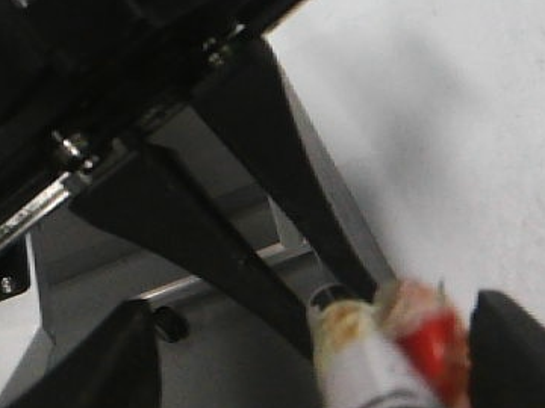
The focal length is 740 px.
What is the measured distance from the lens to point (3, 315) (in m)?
0.44

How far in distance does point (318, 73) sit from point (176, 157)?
18.5 centimetres

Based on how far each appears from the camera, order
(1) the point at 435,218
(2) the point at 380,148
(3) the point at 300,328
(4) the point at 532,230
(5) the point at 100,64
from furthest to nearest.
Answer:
1. (2) the point at 380,148
2. (1) the point at 435,218
3. (4) the point at 532,230
4. (3) the point at 300,328
5. (5) the point at 100,64

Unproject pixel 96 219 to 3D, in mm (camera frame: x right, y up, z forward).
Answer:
(-40, -3, 174)

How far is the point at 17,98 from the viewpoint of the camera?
0.556 feet

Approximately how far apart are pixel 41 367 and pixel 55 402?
0.38 m

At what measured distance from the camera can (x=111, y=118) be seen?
173mm

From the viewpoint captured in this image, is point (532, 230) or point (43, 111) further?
point (532, 230)

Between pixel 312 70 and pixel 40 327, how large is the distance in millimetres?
214

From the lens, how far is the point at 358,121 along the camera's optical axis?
32.1cm

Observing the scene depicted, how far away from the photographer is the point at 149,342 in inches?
4.13

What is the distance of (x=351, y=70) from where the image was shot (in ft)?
1.09

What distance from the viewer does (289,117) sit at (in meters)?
0.18

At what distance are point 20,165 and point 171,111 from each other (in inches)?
1.42

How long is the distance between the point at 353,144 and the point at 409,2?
6.6 centimetres

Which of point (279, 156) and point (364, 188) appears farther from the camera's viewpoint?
point (364, 188)

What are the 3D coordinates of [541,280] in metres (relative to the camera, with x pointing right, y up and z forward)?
(0.085, -0.024, 0.233)

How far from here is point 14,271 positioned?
0.44 meters

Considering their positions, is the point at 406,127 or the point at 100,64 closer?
the point at 100,64

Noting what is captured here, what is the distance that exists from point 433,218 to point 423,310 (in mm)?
160

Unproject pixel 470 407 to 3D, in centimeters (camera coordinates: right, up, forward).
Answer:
(2.9, -3.0, 11.0)

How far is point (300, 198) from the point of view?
0.17 m

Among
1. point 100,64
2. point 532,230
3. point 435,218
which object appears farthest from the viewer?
point 435,218
